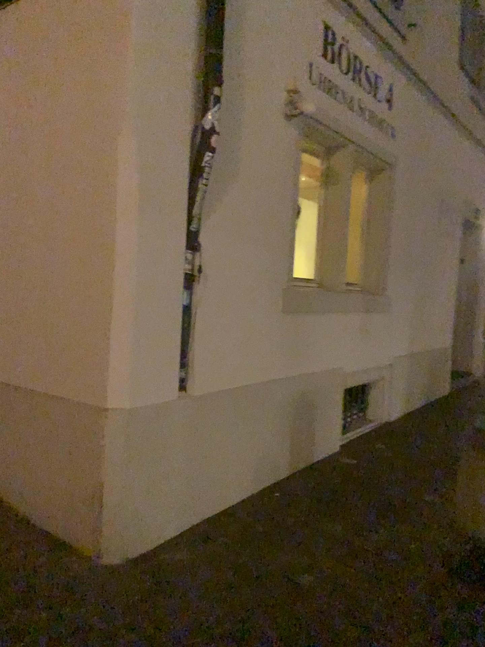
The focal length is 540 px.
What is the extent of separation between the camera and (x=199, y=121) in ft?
9.48

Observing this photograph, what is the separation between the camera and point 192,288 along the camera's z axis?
9.88 ft

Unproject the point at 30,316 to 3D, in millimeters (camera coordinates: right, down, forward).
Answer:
(-1190, -3, 3031)

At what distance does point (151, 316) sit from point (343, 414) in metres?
2.62

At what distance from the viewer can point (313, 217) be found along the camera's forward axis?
468 centimetres

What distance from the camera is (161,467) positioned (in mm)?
2877

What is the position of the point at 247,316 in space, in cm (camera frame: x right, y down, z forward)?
(4, 0, 344)

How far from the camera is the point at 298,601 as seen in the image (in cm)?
246

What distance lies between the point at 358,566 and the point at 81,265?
83.4 inches

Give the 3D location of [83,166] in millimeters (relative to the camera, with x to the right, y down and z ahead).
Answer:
(-806, -762, 2742)

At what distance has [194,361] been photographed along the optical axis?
307cm

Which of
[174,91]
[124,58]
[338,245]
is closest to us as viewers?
[124,58]

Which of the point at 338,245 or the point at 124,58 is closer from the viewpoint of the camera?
the point at 124,58

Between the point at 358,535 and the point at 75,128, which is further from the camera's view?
the point at 358,535

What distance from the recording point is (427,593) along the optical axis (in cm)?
261

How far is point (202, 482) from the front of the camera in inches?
125

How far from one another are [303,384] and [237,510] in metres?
1.15

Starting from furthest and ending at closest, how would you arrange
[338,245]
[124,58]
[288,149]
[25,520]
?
[338,245], [288,149], [25,520], [124,58]

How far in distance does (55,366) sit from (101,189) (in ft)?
3.18

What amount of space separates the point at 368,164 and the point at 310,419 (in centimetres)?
228

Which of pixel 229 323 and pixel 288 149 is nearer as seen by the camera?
pixel 229 323

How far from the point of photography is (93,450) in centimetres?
268

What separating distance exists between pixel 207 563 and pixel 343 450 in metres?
2.20
